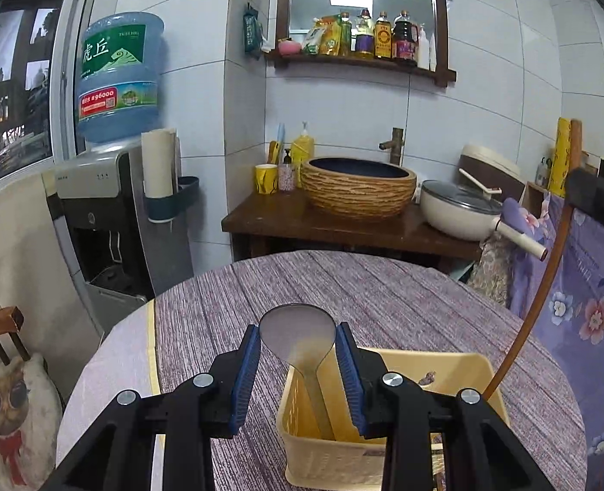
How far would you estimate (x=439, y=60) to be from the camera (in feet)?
2.52

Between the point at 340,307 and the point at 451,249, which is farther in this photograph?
the point at 451,249

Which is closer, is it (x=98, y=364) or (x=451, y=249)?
(x=98, y=364)

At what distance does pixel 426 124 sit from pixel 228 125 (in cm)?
78.3

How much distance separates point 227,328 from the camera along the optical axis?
0.37 meters

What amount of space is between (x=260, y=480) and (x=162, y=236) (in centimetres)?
69.8

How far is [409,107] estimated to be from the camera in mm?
922

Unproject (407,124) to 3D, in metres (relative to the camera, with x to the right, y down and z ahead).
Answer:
(0.437, -0.506, 0.956)

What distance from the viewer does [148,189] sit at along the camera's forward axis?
1.864ft

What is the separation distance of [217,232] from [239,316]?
51.7cm

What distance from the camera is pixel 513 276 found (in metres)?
0.61

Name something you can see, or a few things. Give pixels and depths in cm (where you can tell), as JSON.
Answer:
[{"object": "metal spoon", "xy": [299, 338]}, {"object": "purple striped cloth", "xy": [383, 292], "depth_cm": 46.9}, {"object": "yellow utensil basket", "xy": [327, 456], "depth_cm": 11.4}, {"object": "chopstick", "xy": [538, 301]}]

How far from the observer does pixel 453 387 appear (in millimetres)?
159

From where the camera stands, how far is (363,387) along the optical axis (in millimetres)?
73

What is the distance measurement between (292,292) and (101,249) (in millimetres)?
662

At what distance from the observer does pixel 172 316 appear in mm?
378

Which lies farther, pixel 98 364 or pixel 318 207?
pixel 318 207

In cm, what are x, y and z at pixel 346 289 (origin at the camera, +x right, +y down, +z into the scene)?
(8.1, 7.9, 47.4)
